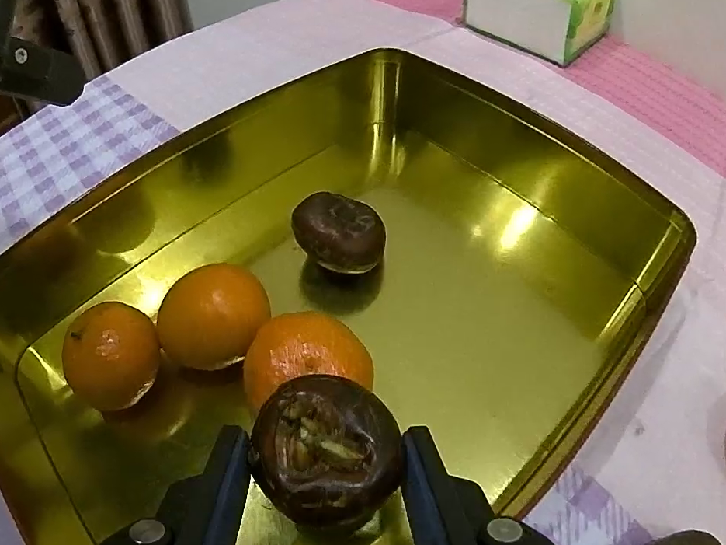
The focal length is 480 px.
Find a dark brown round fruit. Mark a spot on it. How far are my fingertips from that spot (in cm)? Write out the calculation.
Where the fingertips would meet: at (326, 451), depth ≈ 12.9 cm
Dark brown round fruit: at (323, 490), depth ≈ 9.9 cm
Ahead = object depth - fingertip depth = 9.9 - 12.9 = -3.0 cm
Right of the fingertips ≈ -0.1 cm
Down from the fingertips ≈ 0.0 cm
Total distance = √(ahead² + right² + down²) = √((-3.0)² + (-0.1)² + 0.0²) = 3.0 cm
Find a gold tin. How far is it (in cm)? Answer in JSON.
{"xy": [482, 141], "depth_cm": 21.0}
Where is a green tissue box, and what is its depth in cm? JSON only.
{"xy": [540, 8], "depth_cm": 27.5}
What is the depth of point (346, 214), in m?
0.179
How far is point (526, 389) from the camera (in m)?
0.162
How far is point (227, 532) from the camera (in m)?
0.089
